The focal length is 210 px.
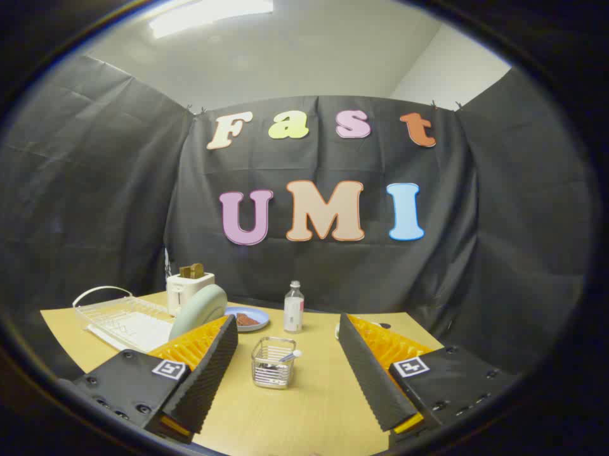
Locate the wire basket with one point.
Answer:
(273, 362)

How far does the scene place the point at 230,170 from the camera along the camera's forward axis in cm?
106.4

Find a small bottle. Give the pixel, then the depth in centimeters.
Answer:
(293, 308), 58.8 centimeters

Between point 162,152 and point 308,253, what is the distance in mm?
1061

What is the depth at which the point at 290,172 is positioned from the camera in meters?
1.02

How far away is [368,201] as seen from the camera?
93.7 centimetres

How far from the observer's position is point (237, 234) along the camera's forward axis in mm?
1016

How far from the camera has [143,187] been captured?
32.74 inches

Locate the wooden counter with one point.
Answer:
[320,405]

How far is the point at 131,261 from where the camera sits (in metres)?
0.76

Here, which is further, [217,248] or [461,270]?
[217,248]

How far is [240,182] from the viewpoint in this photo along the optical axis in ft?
3.44

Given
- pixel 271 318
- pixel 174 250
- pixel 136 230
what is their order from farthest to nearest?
pixel 174 250, pixel 136 230, pixel 271 318

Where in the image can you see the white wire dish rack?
(120,313)

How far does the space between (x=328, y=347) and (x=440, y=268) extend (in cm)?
65.6

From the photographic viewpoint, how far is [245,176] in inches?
41.27

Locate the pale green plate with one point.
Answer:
(198, 310)

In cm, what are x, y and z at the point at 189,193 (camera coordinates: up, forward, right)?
(23.4, 104.8, -65.0)

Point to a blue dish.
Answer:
(262, 321)

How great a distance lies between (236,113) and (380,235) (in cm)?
121.2

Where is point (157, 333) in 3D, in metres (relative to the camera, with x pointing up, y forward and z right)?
(-0.352, 0.417, -0.427)

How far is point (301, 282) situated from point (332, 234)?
29.6 centimetres
